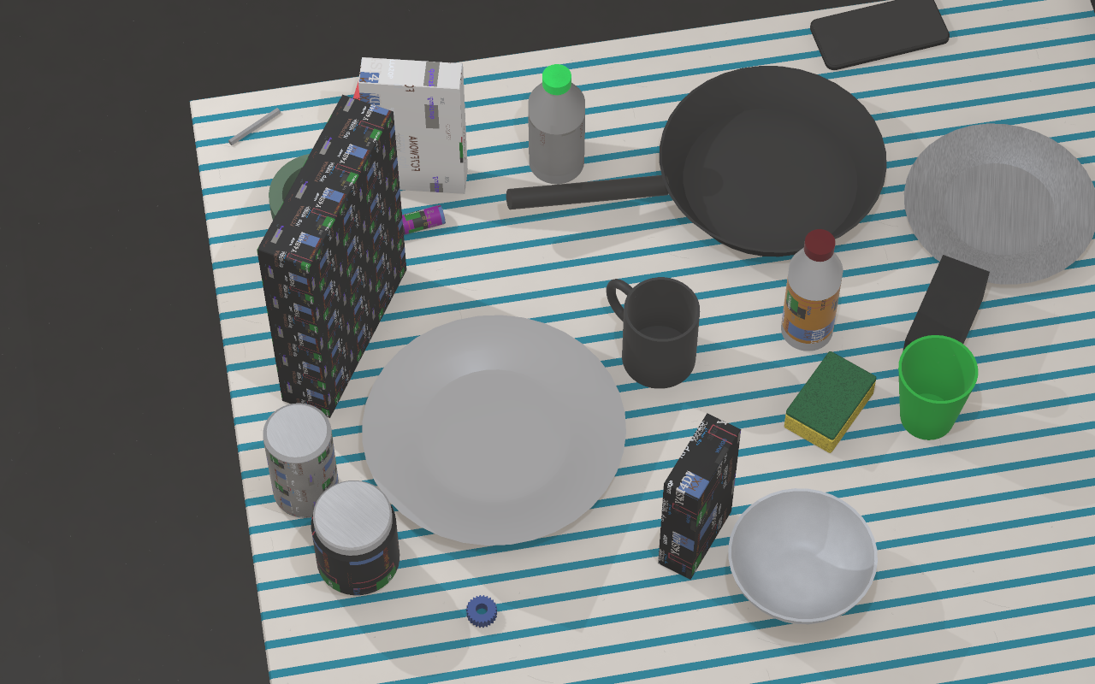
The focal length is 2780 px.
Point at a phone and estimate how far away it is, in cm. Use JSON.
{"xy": [878, 32], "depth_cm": 305.5}
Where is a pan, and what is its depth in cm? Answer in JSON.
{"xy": [754, 162], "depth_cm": 297.2}
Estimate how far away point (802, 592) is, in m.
2.708
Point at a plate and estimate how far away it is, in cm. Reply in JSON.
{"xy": [1001, 202], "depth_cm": 294.4}
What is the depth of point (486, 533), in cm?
272.9
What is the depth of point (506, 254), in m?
2.916
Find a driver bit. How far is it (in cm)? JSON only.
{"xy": [254, 126], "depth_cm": 299.4}
